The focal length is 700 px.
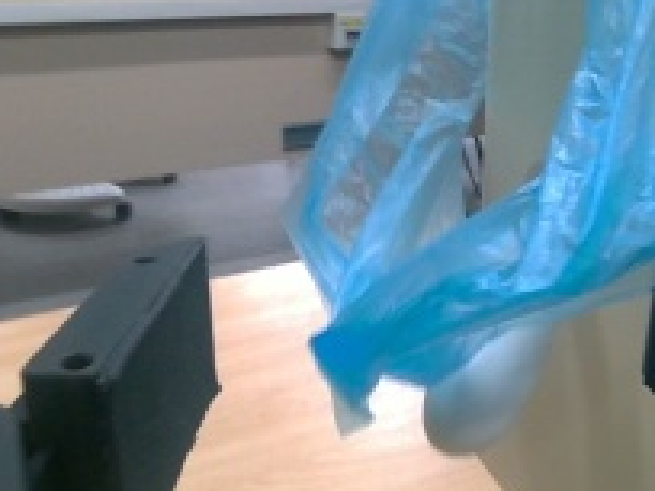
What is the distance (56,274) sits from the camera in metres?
1.812

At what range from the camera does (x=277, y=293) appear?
1.913ft

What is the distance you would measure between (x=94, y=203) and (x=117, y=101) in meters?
0.627

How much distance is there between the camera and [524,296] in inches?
3.56

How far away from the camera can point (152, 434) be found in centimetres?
8.2

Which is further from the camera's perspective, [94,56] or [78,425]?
[94,56]

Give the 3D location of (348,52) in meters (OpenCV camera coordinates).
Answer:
(0.051, -0.461, 1.667)

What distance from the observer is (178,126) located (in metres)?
1.582

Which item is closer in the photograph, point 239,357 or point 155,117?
point 239,357

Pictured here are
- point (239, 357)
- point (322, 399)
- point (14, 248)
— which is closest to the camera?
point (322, 399)

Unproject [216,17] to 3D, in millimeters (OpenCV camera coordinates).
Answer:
(-237, -490, 1510)

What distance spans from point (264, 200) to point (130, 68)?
85.0 cm

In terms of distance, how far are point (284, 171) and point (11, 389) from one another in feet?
6.846

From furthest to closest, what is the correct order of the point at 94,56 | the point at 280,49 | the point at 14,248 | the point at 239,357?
the point at 14,248 → the point at 280,49 → the point at 94,56 → the point at 239,357

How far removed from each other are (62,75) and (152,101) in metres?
0.187

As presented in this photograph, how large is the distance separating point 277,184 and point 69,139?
990 mm

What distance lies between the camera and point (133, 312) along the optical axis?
8.2cm

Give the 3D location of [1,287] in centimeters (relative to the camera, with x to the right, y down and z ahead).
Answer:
(-80.1, 10.3, 175.4)

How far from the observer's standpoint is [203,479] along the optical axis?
393 mm

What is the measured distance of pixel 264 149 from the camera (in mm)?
1697

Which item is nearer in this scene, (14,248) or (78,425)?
(78,425)

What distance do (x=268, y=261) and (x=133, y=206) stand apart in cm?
56.9

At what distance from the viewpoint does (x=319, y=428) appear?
433 mm
